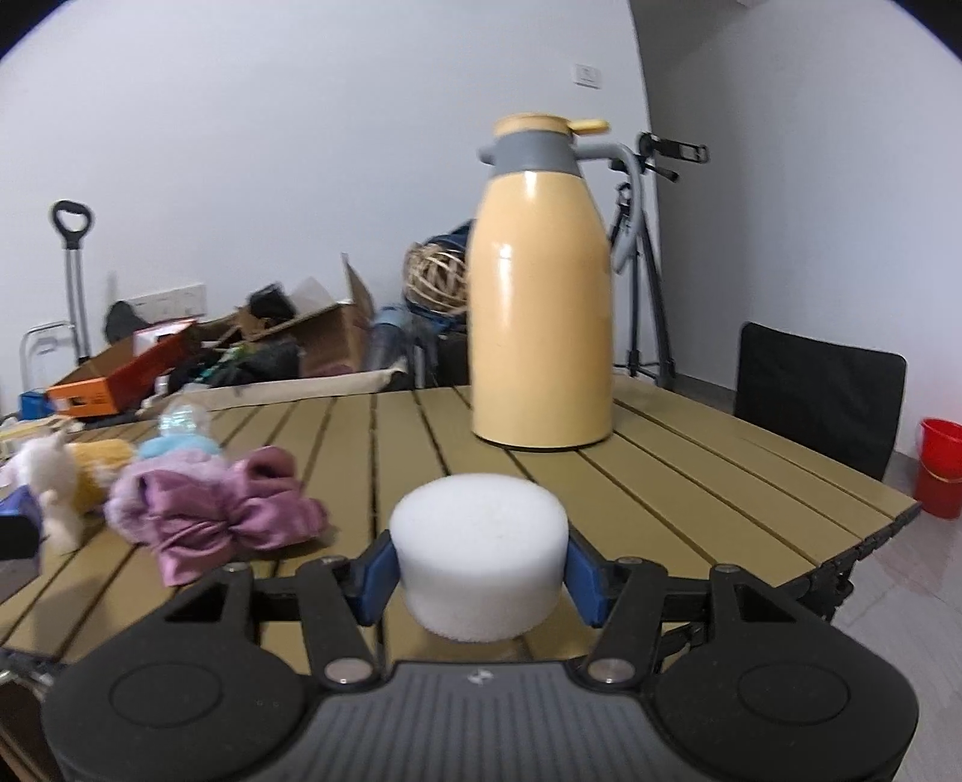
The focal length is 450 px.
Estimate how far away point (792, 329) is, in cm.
183.7
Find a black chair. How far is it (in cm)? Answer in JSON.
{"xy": [818, 396], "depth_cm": 48.5}
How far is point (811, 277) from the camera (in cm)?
165.9
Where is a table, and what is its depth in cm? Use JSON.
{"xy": [691, 481], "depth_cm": 31.8}
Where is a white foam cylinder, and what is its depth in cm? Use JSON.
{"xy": [481, 541], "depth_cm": 11.5}
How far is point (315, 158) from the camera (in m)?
0.994
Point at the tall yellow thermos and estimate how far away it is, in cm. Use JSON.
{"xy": [541, 300], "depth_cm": 36.0}
